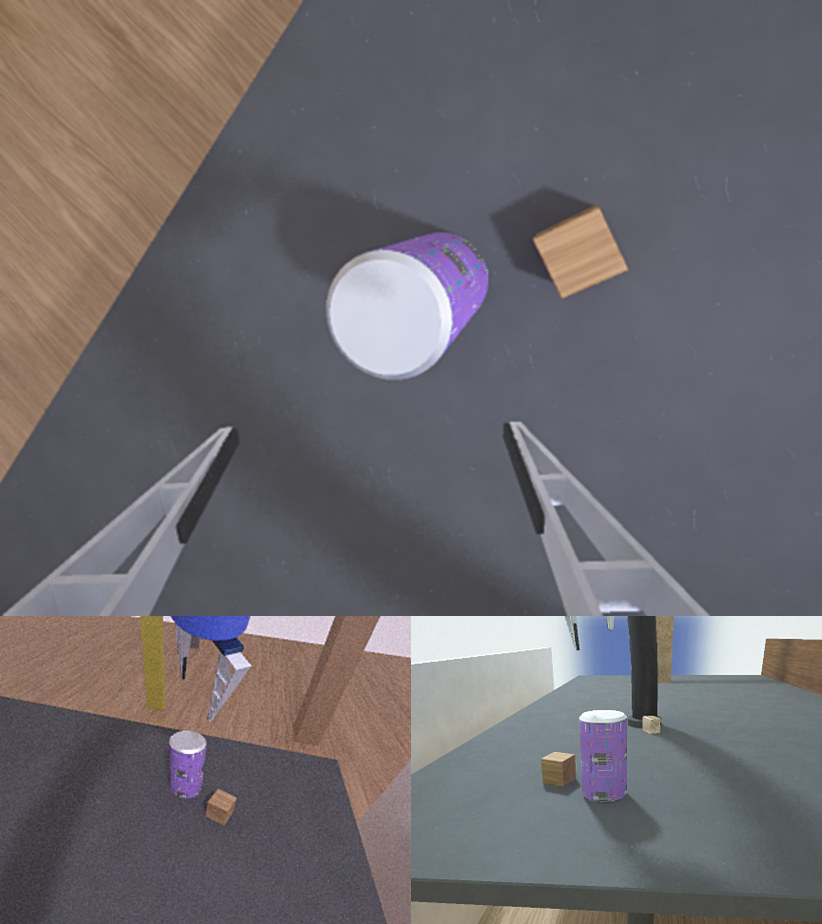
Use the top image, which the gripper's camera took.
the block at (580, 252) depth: 27.9 centimetres.
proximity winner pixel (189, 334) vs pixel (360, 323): Pixel (360, 323).
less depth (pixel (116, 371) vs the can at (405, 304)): The can at (405, 304).
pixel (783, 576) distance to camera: 32.6 centimetres.
